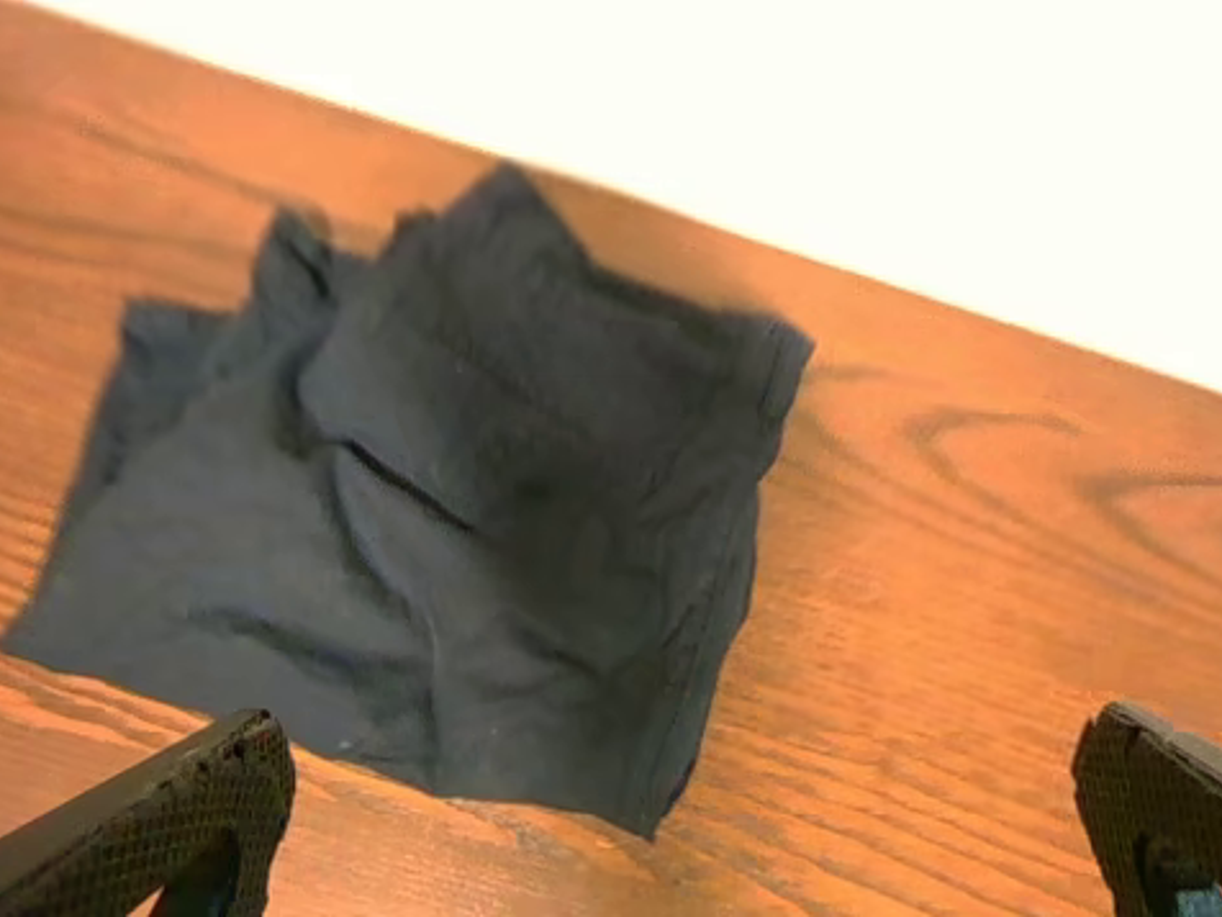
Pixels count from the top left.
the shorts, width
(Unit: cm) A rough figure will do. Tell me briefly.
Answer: Approximately 32 centimetres.
